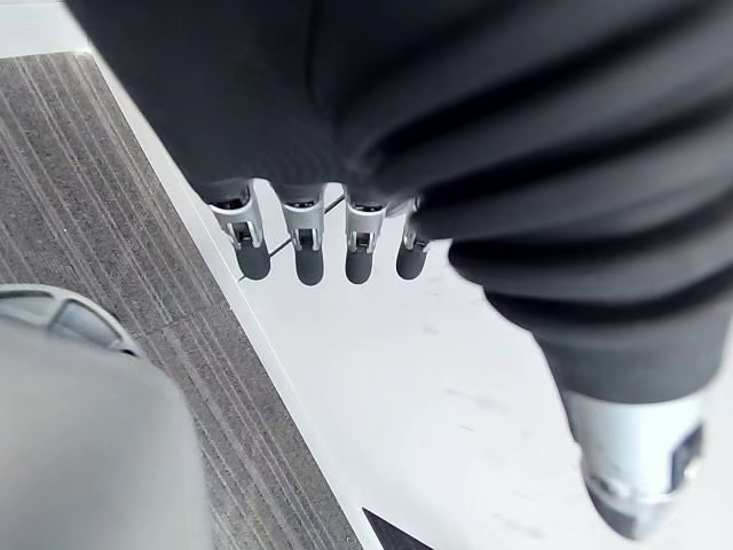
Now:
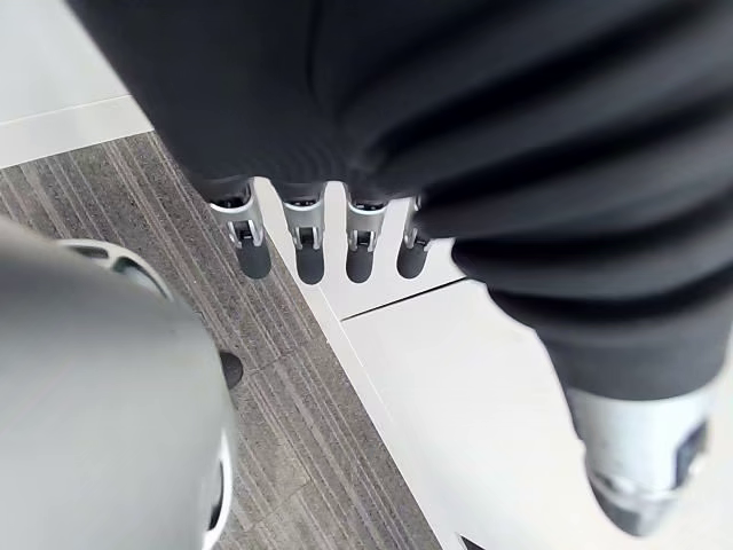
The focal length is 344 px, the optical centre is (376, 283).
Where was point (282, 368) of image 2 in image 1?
[173, 334]
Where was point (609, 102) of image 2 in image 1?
on the gripper
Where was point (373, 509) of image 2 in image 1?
[276, 486]
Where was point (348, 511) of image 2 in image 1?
[247, 489]
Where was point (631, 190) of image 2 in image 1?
on the gripper
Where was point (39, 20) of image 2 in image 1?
out of view
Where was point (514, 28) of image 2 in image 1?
on the gripper
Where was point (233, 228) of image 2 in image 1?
on the gripper
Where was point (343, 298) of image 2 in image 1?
hidden
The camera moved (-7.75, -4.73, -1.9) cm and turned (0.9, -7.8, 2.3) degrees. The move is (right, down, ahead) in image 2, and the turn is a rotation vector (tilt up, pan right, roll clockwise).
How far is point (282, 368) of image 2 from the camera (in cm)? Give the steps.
Match in image 1: (173, 334)
Lens distortion: small
Corrected for the turn = (173, 334) rotated by (-0.9, 7.8, -2.3) degrees = (233, 343)
Disparity in x = 233 - 282 = -49 px
Pixels from centre = 233 - 376 = -143 px
Depth = (focal length * move right - pixels from centre * move ahead) / disparity = (344 * (-7.75) - (-143) * (-1.9)) / (-49) = (-2666 - 271.7) / (-49) = -2937.7 / (-49) = 60.0 cm
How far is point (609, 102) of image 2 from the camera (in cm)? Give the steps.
Match in image 1: it moves with the camera, so can't triangulate
Depth by eye: about 4.6 cm
